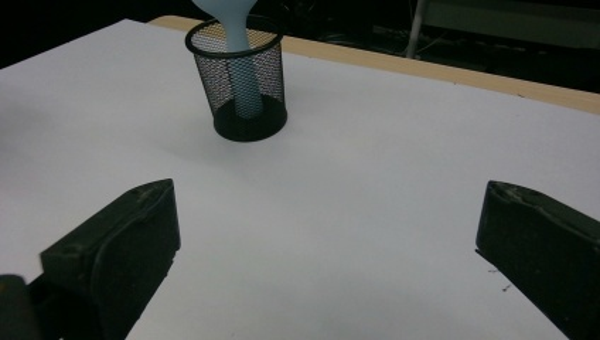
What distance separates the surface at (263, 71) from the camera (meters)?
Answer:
0.275 meters
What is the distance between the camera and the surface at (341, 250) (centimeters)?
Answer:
23.1 centimeters
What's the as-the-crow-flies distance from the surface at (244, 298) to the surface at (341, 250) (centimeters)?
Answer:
7.8 centimeters
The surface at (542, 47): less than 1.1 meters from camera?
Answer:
no
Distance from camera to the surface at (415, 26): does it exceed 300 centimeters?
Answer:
no
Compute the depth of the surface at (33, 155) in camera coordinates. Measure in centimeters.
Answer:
32.0 centimeters
